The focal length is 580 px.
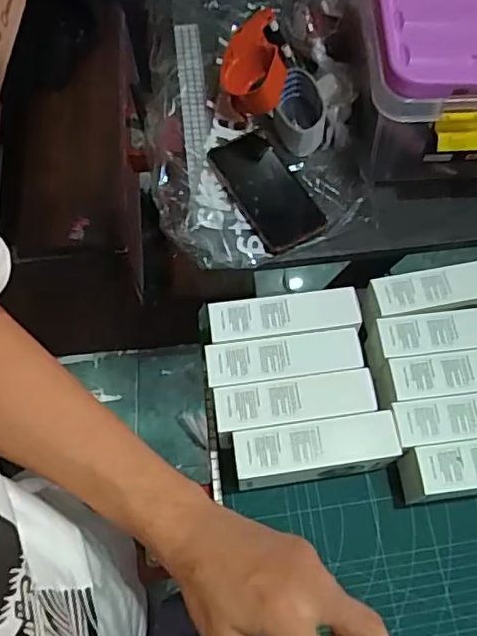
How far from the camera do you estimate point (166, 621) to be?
3.936 ft

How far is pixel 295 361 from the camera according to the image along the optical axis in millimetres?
528

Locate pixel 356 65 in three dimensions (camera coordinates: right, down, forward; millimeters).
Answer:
(152, -323, 726)

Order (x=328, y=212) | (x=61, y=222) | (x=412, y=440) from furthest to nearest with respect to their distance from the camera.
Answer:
(x=61, y=222), (x=328, y=212), (x=412, y=440)

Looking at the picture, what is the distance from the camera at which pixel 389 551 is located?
0.53 metres

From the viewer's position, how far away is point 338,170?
0.70 meters

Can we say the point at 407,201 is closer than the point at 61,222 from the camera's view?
Yes

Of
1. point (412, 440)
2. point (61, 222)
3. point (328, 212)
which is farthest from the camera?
point (61, 222)

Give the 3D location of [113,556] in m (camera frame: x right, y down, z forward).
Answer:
(-0.114, 0.219, 0.540)

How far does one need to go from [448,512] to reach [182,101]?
1.910 feet

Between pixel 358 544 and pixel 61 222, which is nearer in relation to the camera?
pixel 358 544

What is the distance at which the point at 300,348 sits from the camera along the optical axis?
53.4 cm

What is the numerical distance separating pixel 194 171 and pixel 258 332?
10.52 inches

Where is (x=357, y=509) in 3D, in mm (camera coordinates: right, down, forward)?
(114, 182, 541)

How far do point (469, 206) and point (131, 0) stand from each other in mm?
1026

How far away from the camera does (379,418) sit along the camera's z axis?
503mm

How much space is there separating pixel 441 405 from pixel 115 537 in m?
0.33

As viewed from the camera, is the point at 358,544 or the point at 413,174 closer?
the point at 358,544

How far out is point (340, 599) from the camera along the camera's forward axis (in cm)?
36.4

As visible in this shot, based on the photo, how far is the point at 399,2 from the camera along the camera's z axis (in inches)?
23.48

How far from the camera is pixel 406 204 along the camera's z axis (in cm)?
69.7

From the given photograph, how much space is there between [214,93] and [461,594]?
0.64 m

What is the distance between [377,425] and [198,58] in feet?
1.82
